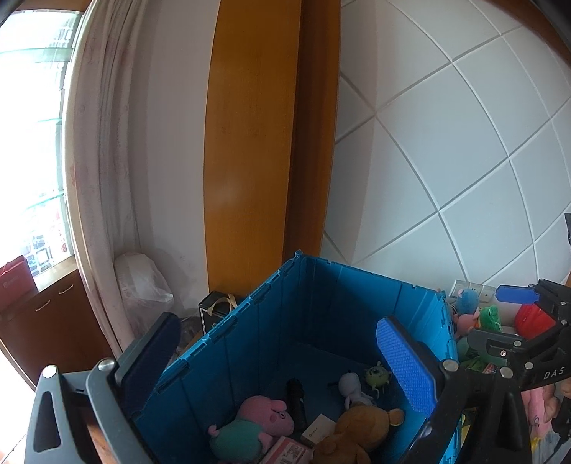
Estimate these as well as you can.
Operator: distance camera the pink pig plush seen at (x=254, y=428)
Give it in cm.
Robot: 33.3 centimeters.
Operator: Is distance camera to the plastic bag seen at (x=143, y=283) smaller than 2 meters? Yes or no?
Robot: Yes.
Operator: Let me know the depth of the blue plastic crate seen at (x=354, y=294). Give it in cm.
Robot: 58.6 centimeters.
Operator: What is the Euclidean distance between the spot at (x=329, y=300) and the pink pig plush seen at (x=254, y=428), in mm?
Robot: 388 millimeters.
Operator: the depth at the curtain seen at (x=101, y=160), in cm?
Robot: 76.7 centimeters.
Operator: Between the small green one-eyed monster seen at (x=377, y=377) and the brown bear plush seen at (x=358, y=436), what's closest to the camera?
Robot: The brown bear plush.
